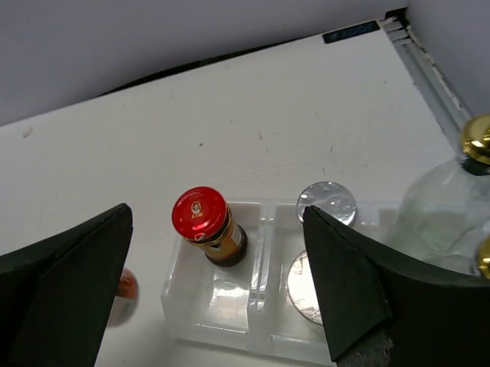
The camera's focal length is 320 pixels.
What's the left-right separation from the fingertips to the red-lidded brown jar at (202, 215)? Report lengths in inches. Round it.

Roughly 1 inch left for the red-lidded brown jar at (202, 215).

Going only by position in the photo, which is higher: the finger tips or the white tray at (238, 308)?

In the photo, the finger tips appear higher than the white tray at (238, 308).

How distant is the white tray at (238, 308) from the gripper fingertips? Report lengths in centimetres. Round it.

roughly 32 centimetres

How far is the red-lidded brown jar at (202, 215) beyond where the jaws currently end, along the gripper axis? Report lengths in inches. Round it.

4 inches more.

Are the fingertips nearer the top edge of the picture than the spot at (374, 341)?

Yes.

